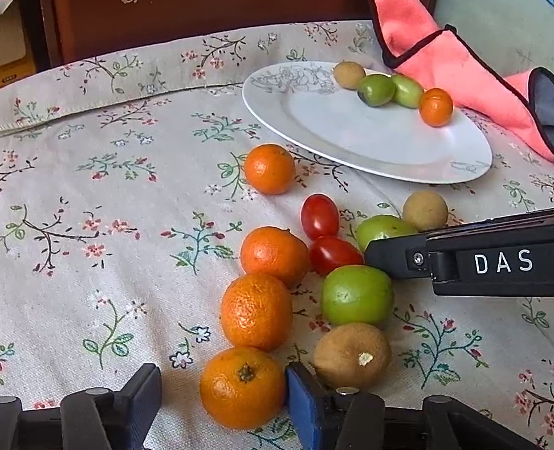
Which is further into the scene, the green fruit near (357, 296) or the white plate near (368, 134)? That would be the white plate.
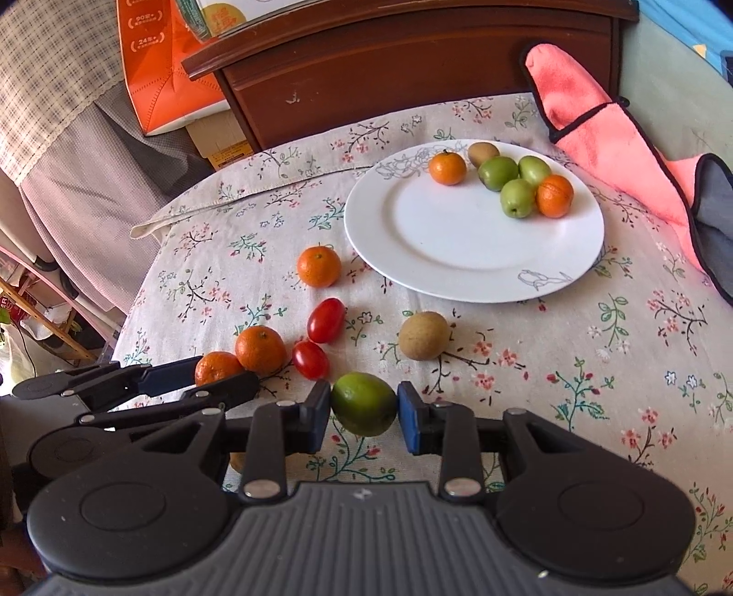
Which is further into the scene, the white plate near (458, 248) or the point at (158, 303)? That would be the point at (158, 303).
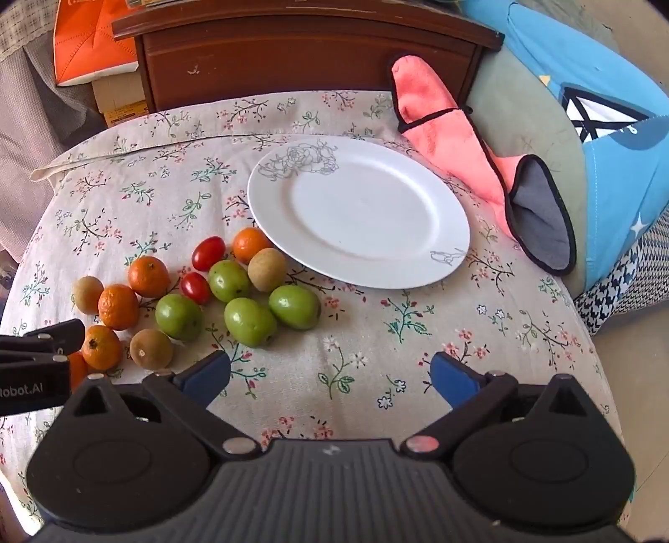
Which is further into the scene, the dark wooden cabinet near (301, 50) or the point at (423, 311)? That would be the dark wooden cabinet near (301, 50).
